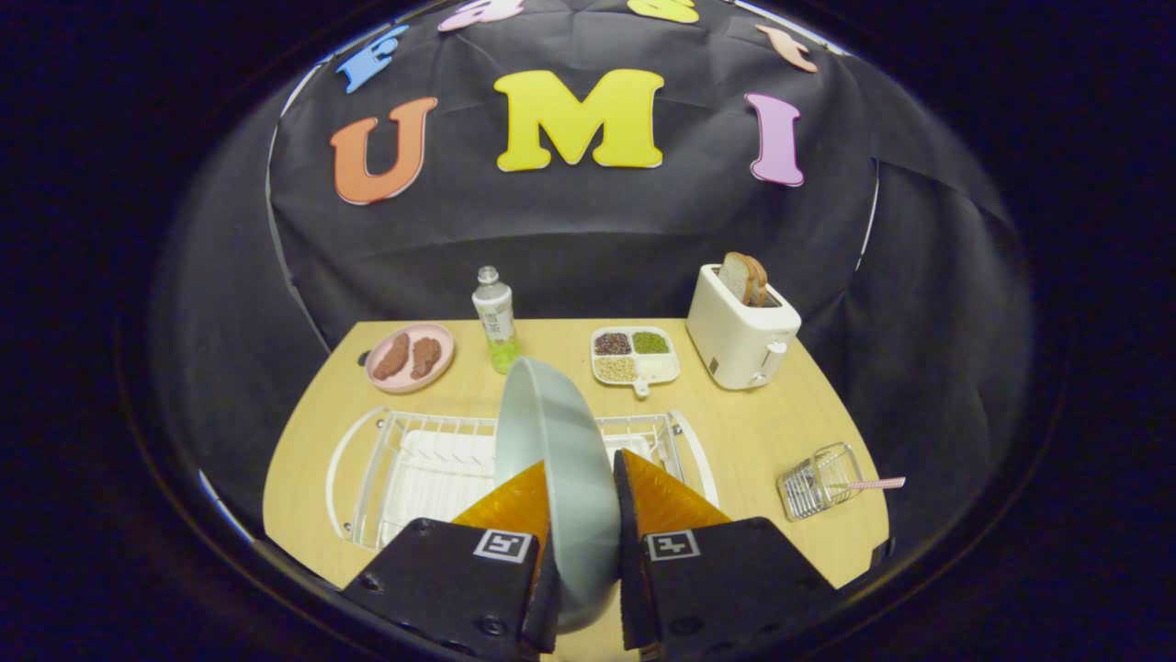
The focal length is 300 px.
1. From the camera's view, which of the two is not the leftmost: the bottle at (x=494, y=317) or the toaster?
The toaster.
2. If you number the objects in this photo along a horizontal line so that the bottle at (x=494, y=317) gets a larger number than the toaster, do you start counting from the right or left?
Right.
